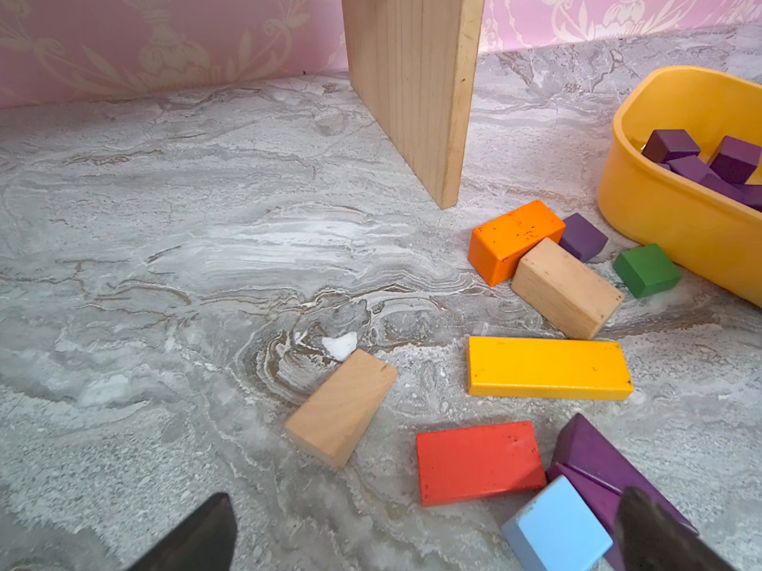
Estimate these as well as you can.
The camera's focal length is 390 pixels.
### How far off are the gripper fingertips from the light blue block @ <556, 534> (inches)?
3.7

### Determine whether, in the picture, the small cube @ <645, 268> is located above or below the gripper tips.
above

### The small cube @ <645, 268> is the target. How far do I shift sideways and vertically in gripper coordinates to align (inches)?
right 5.8 and down 0.8

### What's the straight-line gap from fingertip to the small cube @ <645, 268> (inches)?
9.2

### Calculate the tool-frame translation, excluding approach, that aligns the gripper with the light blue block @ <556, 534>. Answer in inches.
right 2.1 and down 2.7

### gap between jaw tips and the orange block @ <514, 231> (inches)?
7.6

